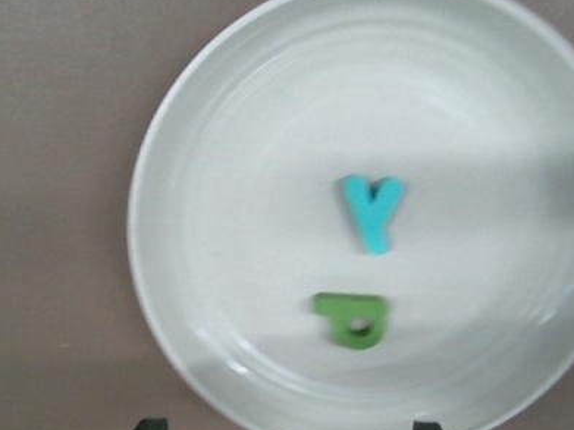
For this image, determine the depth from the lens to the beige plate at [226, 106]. Roughly 22.5 cm.
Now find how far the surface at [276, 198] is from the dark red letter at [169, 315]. The camera can't see the dark red letter from here.
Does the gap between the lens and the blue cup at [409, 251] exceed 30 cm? I don't see a blue cup.
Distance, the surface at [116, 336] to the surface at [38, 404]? 5.1 cm or so.
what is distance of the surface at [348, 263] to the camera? Close to 24.5 cm.
